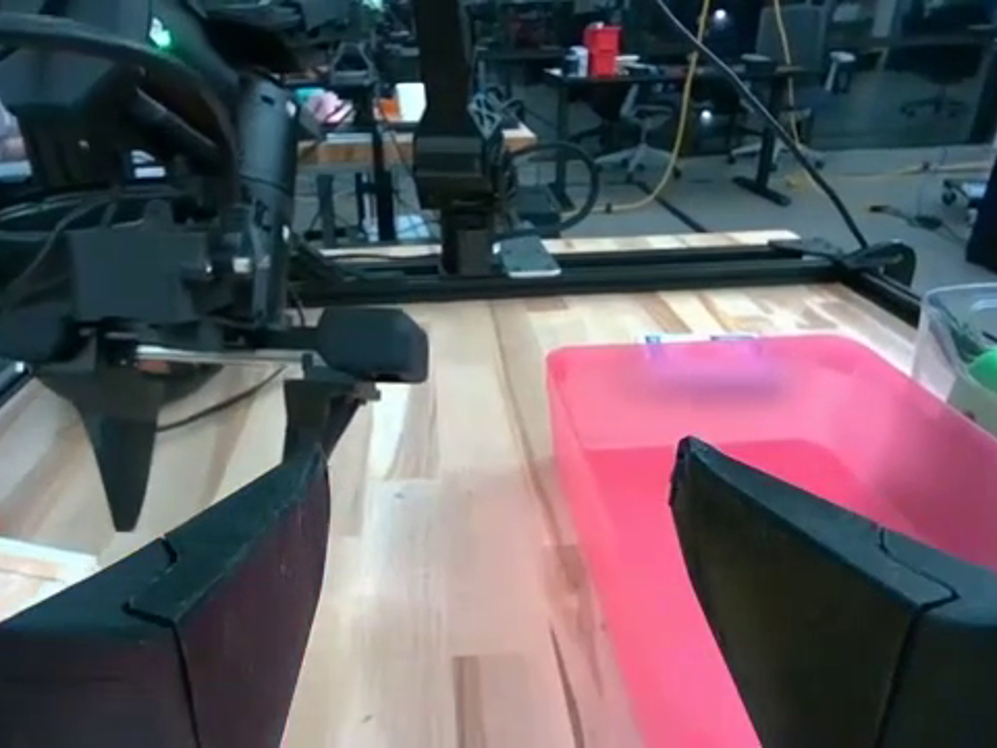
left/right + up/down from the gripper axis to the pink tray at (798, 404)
Go 19.9 centimeters right and 10.9 centimeters down.
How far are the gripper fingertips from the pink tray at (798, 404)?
I'd put it at 35.9 centimeters.
